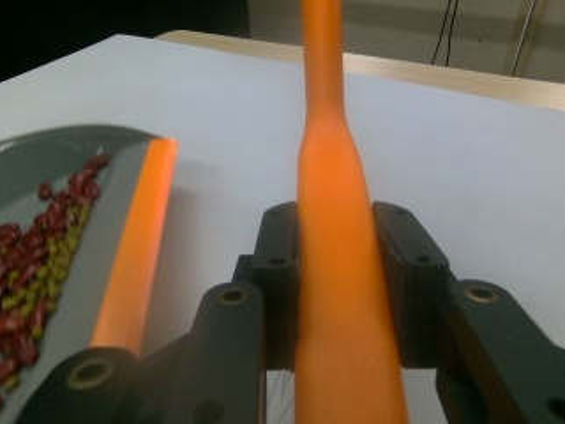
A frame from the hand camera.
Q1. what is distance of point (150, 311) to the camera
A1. 7.6 in

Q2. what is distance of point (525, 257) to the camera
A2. 7.6 in

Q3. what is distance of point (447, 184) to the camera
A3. 9.5 in

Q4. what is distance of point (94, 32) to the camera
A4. 33.0 in

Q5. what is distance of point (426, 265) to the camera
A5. 2.9 in

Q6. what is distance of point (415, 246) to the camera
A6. 3.2 in

